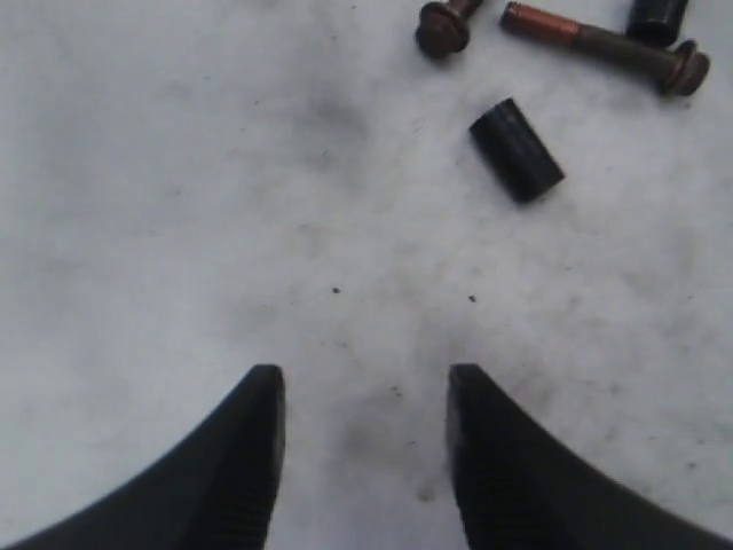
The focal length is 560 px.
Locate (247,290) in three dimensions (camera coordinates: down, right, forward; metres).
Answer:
(0.013, -0.040, 0.189)

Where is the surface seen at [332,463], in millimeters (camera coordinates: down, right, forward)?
(71, -11, 187)

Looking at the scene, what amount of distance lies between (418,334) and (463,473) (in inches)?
3.49

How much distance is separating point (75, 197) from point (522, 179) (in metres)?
0.15

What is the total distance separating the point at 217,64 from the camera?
19.5 centimetres

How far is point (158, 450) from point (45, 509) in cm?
3.8

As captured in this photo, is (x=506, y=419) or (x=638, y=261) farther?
(x=638, y=261)

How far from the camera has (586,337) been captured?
0.652 ft

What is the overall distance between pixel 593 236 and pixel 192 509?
6.81 inches

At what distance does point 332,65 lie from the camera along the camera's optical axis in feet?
0.65

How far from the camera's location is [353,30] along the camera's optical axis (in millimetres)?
201

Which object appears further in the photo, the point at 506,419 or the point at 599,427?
the point at 599,427

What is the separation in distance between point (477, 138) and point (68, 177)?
0.14 m

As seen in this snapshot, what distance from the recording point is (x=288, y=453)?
0.610 feet

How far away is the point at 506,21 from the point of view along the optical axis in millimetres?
199

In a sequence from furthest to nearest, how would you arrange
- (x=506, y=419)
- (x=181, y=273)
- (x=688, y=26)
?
1. (x=688, y=26)
2. (x=181, y=273)
3. (x=506, y=419)

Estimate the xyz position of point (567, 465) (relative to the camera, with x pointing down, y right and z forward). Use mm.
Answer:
(30, 28, 79)

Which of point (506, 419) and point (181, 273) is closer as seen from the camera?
point (506, 419)

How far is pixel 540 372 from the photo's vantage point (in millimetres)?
196

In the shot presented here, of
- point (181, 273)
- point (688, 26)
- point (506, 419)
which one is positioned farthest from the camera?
point (688, 26)

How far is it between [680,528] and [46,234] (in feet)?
0.62

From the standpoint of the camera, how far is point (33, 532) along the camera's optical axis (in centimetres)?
17.6

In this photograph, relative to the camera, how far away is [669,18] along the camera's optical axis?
0.635 feet
